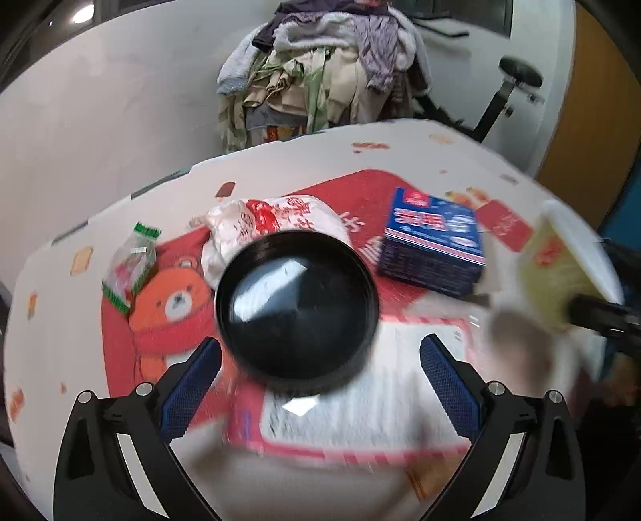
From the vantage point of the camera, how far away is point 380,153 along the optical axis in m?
0.345

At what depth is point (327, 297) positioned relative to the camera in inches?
5.05

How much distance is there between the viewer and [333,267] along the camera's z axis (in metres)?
0.135

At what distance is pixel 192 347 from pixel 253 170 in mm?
243

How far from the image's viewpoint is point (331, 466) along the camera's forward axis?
10.9 centimetres

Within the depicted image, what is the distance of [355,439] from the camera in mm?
110

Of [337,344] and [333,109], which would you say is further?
[333,109]

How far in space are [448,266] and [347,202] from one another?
0.133m

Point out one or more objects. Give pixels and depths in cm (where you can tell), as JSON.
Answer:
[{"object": "red mat", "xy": [360, 192], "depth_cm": 27.3}, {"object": "blue box", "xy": [432, 245], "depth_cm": 16.6}, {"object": "round black plastic lid", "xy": [296, 307]}, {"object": "exercise bike", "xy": [508, 92]}]

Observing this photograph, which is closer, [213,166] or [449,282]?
[449,282]

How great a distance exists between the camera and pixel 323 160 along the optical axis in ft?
1.069

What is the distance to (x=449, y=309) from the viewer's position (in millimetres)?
177

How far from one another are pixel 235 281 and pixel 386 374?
10.5 cm

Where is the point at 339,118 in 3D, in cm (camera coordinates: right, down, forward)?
(6.0, -41.4, 60.1)

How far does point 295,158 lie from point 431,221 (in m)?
0.225

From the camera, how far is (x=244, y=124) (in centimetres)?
77.2

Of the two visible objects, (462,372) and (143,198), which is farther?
(143,198)

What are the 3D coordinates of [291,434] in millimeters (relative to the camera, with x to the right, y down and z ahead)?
(-15, 91, 111)
